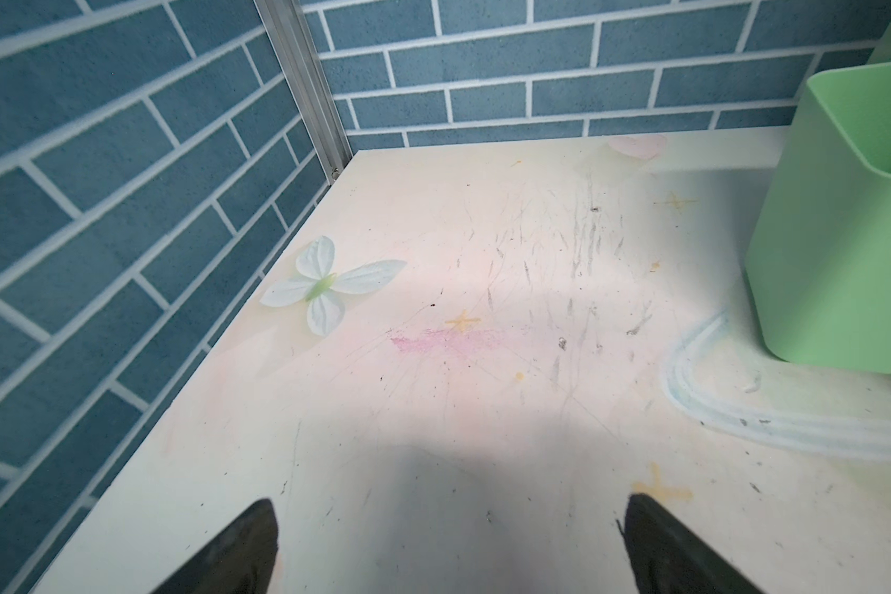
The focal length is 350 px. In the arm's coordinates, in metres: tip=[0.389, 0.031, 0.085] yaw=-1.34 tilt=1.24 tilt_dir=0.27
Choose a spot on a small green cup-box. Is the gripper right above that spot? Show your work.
Small green cup-box: pixel (858, 252)
Spot straight below the gripper: (469, 575)
Error right in the picture ≈ 0.154 m
Error up in the picture ≈ 0.074 m
Picture right, in the arm's axes = (cos(yaw), sin(yaw)) = (cos(-1.34), sin(-1.34)) = (0.229, -0.973)
Picture up, in the arm's axes = (-sin(yaw), cos(yaw)) = (0.973, 0.229)
Move = error right × picture right + error up × picture up = 0.154 × (0.229, -0.973) + 0.074 × (0.973, 0.229) = (0.107, -0.133) m
Target = tip + move = (0.389, 0.031) + (0.107, -0.133) = (0.496, -0.102) m
Length of the move = √(0.107² + (-0.133)²) = 0.171 m
Lined up (within 0.02 m)? 0.171 ≥ 0.02, so no
